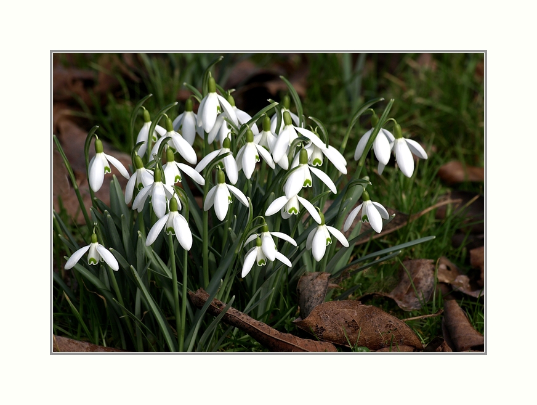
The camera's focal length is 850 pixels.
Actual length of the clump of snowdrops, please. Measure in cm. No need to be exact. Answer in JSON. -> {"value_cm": 18}
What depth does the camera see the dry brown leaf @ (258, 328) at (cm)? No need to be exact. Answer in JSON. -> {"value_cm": 42}
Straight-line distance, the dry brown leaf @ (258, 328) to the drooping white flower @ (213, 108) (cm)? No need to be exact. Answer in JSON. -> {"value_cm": 11}
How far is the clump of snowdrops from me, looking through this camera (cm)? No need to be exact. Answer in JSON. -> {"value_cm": 41}
